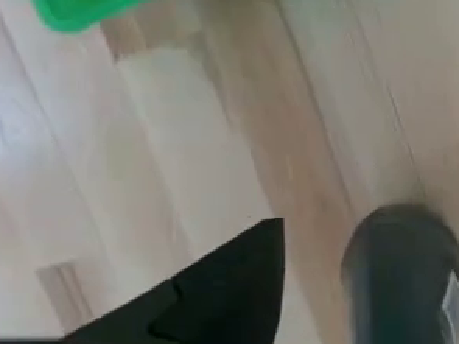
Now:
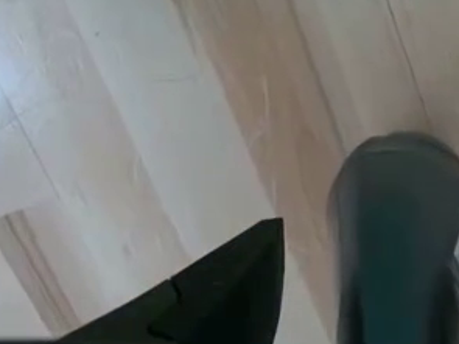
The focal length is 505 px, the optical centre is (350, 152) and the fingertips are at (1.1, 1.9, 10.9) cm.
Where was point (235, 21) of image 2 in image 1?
[267, 109]
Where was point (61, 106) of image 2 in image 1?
[114, 172]
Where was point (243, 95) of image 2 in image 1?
[270, 169]
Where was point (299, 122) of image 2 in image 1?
[317, 192]
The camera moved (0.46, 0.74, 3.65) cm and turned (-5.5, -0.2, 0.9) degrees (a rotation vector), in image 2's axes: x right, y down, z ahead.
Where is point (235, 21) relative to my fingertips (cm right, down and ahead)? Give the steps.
In image 1: (267, 109)
Lens distortion: small
With the camera's turn undone = (267, 109) rotated by (5.5, 0.2, -0.9) degrees = (267, 61)
Parallax in y = 61 − 21 = 40 px
Pixels from centre = 61 − 152 = -91 px
Depth = (focal length × move down − pixels from centre × move ahead) / parallax = (505 × 0.74 − (-91) × 3.65) / 40 = (373.7 − (-332.15)) / 40 = 705.85 / 40 = 17.6 cm
Right of the camera = (x − centre x) × depth / focal length = (235 − 350) × 17.6 / 505 = -4.0 cm
Down from the camera = (y − centre y) × depth / focal length = (21 − 152) × 17.6 / 505 = -4.6 cm
From the fingertips = (right, down, depth) − fingertips = (-4.0, -4.6, 17.6) − (1.1, 1.9, 10.9) = (-5.1, -6.5, 6.7) cm
If I closed now, would that point be between the fingertips? no
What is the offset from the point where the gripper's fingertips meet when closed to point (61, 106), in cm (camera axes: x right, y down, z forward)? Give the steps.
In image 1: (114, 172)
Lens distortion: small
With the camera's turn undone = (114, 172) rotated by (5.5, 0.2, -0.9) degrees = (116, 127)
Parallax in x = 116 − 61 = 55 px
Pixels from centre = 116 − 350 = -234 px
Depth = (focal length × move right − pixels from centre × move ahead) / parallax = (505 × 0.46 − (-234) × 3.65) / 55 = (232.3 − (-854.1)) / 55 = 1086.4 / 55 = 19.8 cm
Right of the camera = (x − centre x) × depth / focal length = (61 − 350) × 19.8 / 505 = -11.3 cm
Down from the camera = (y − centre y) × depth / focal length = (106 − 152) × 19.8 / 505 = -1.8 cm
From the fingertips = (right, down, depth) − fingertips = (-11.3, -1.8, 19.8) − (1.1, 1.9, 10.9) = (-12.4, -3.7, 8.9) cm
If I closed now, would that point be between the fingertips? no
